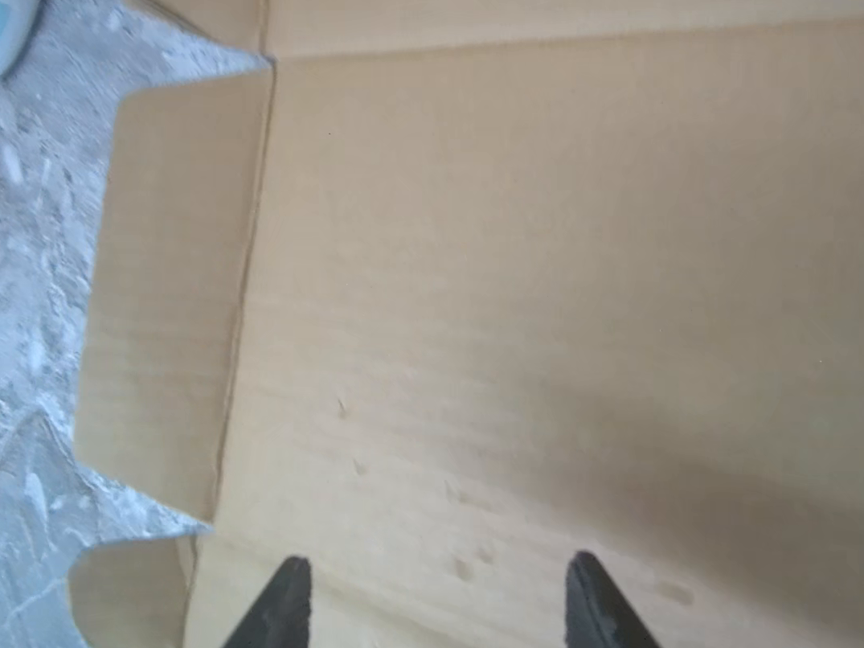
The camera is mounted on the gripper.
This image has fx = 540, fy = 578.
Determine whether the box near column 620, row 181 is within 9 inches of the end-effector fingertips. Yes.
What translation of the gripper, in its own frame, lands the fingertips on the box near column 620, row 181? Right: 2.1 inches, then up: 1.7 inches, then forward: 3.2 inches.
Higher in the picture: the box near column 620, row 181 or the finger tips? The box near column 620, row 181.
